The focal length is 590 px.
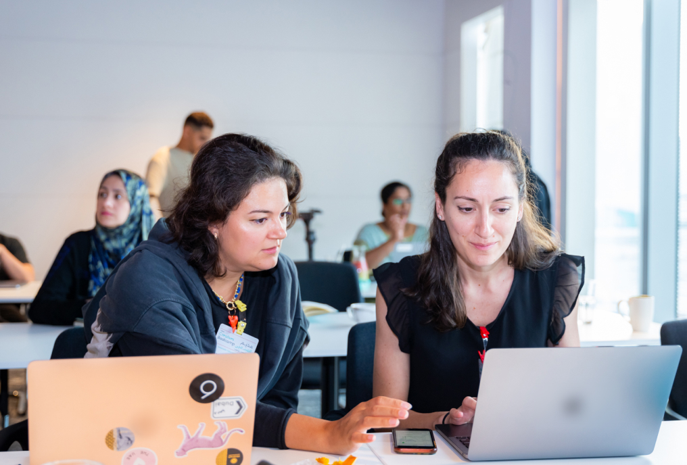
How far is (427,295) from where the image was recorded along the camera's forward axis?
1.59 m

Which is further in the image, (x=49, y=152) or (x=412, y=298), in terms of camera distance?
(x=49, y=152)

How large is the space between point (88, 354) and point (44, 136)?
4.05m

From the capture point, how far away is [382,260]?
379cm

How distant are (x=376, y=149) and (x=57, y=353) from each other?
4073 mm

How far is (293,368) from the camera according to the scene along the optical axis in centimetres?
167

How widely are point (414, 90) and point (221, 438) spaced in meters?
4.86

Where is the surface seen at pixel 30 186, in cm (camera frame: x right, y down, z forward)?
(-259, -38, 485)

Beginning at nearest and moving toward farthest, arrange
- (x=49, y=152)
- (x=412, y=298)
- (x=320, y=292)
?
(x=412, y=298)
(x=320, y=292)
(x=49, y=152)

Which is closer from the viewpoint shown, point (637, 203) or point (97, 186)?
point (637, 203)

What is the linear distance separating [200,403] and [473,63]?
15.1ft

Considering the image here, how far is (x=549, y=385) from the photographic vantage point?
100 centimetres

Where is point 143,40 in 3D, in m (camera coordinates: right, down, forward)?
(-1.68, -1.61, 4.94)

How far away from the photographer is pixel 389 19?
17.6 ft

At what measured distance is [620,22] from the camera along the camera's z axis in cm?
346

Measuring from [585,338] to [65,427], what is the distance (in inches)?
68.8

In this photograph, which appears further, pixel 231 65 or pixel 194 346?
pixel 231 65

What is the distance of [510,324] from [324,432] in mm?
669

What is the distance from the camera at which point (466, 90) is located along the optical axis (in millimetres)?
5059

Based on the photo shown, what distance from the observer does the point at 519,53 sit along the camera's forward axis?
12.6 ft

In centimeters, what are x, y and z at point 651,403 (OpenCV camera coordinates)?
(55, 30, 104)

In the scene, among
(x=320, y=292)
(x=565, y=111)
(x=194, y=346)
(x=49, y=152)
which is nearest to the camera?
(x=194, y=346)

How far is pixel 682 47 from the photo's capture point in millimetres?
2980
